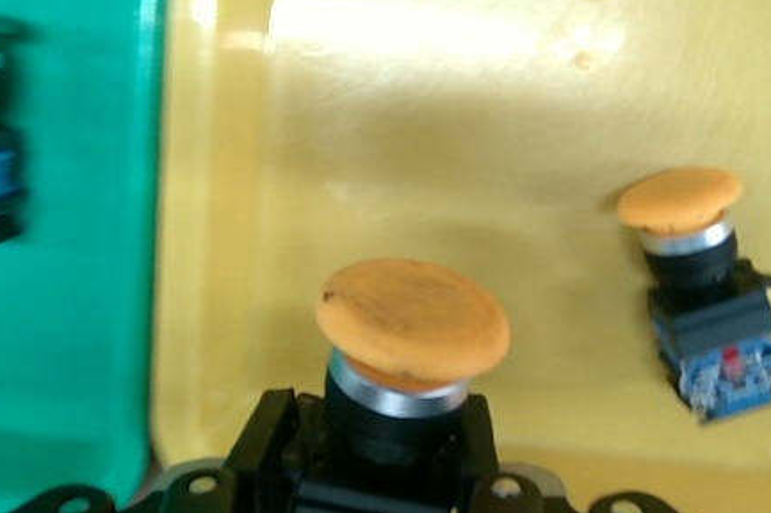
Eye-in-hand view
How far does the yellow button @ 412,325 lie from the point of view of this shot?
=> 13.2 centimetres
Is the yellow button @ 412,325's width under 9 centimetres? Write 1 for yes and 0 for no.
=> 1
